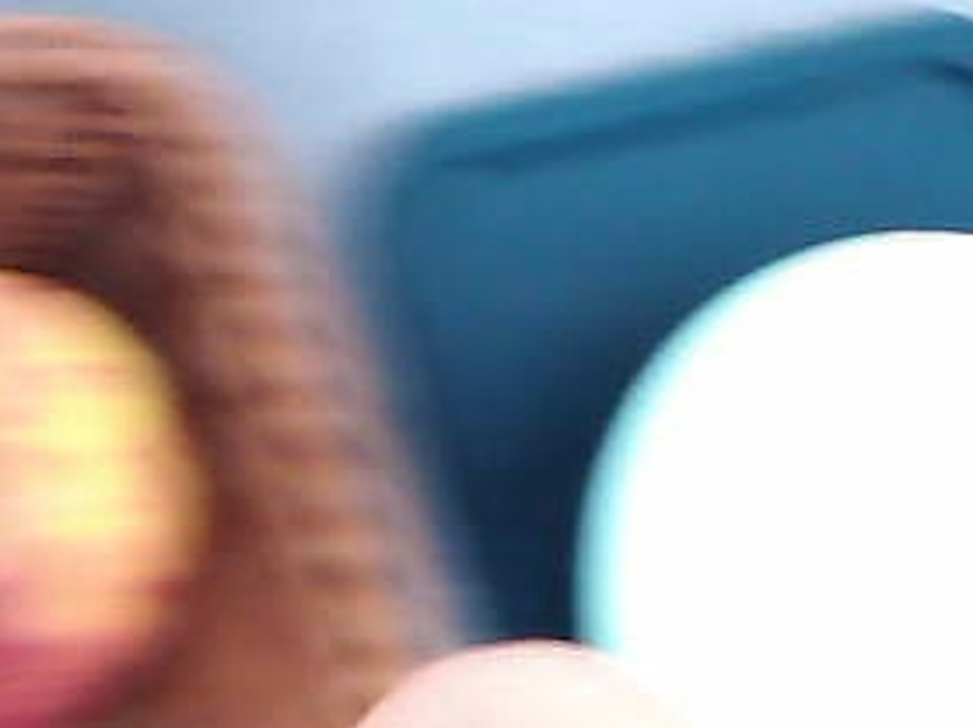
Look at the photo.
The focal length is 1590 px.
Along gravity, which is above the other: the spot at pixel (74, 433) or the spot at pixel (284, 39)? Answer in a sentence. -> The spot at pixel (74, 433) is higher.
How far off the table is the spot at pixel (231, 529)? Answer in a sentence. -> Its height is 0.047 m.
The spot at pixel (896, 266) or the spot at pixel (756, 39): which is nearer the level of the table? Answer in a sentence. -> It's the spot at pixel (756, 39).
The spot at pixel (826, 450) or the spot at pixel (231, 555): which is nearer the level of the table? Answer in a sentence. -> The spot at pixel (826, 450) is lower.
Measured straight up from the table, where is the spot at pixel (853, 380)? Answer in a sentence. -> It's 0.031 m up.
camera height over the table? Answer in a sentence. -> The camera is at 0.301 m.
